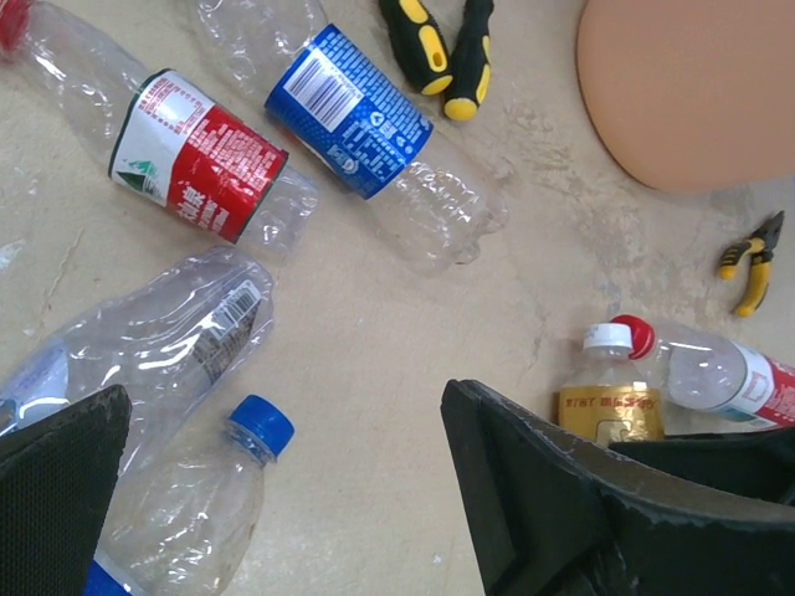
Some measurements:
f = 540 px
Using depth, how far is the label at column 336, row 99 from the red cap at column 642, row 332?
About 28.5cm.
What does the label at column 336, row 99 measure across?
About 5.2cm.
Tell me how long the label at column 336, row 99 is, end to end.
About 7.6cm.
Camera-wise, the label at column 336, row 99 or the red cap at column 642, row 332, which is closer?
The label.
